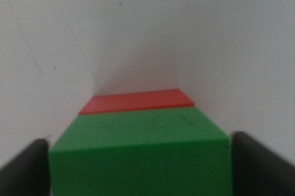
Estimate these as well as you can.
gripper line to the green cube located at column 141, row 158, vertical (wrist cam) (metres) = 0.012 up
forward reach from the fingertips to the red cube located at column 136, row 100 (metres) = 0.056
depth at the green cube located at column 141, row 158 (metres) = 0.100
